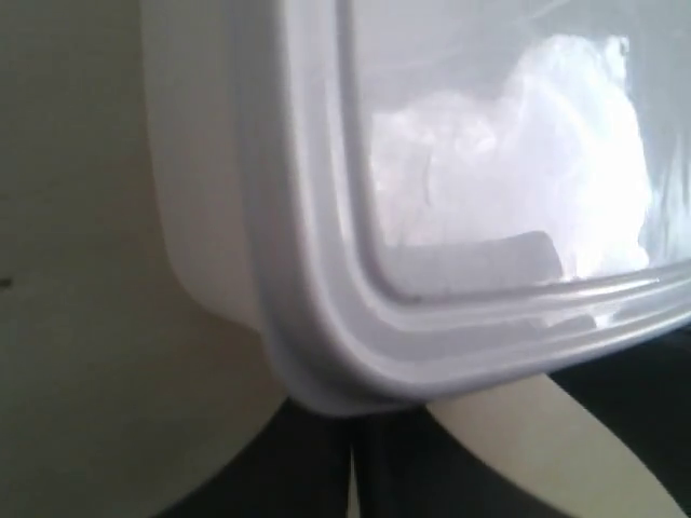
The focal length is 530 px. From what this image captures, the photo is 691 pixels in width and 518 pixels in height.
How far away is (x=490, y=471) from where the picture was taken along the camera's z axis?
0.226 ft

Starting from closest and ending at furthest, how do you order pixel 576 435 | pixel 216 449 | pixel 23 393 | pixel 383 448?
pixel 383 448
pixel 23 393
pixel 216 449
pixel 576 435

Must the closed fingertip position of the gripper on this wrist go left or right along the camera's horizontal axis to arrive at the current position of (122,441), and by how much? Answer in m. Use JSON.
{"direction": "left", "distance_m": 0.048}

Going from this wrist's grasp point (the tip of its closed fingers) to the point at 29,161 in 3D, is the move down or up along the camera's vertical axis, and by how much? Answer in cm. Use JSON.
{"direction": "up", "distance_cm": 4.6}

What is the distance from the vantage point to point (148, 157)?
0.114 m

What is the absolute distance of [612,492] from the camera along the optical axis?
0.768 feet

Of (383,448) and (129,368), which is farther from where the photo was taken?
(129,368)

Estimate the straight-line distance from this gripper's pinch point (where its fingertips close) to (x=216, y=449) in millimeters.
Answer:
36

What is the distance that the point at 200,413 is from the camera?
12.2 cm

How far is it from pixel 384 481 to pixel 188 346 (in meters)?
0.067

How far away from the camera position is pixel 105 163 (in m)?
0.109

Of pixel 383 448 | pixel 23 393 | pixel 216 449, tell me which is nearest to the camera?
pixel 383 448

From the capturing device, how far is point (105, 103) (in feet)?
0.357

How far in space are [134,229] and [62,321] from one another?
0.073ft

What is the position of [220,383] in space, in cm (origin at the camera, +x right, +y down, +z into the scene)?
(-2.9, 3.5, 12.4)

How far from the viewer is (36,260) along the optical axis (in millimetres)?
101

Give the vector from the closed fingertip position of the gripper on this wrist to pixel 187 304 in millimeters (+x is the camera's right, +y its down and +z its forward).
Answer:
(-37, -16, 0)

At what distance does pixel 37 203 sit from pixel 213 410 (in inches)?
2.30

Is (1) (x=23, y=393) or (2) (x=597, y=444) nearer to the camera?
(1) (x=23, y=393)

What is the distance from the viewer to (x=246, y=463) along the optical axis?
70 mm

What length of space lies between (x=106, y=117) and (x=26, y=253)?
0.031m

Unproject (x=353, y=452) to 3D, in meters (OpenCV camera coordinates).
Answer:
(0.002, 0.043, 0.105)

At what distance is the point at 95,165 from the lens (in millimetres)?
107

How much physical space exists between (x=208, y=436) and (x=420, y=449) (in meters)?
0.067

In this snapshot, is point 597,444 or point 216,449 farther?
point 597,444

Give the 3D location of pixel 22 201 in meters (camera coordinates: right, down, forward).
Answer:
(-0.060, -0.006, 0.100)

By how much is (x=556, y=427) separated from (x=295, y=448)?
168 mm
